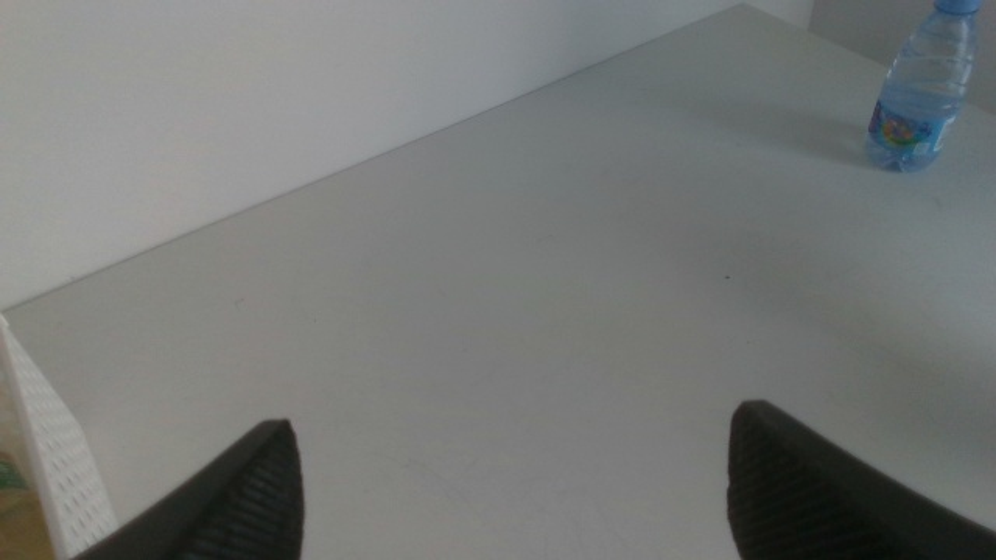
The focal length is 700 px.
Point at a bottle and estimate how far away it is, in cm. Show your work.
Pixel: (925, 86)
Edges: (890, 69), (963, 95)
Apparent size = sqrt((963 - 890)^2 + (95 - 69)^2) = 77 px
Real size: about 6.3 cm
Depth = focal length * real size / apparent size = 700 * 6.3 / 77 = 57.3 cm
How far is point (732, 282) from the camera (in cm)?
57.5
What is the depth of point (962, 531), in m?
0.076
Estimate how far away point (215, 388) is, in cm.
54.5
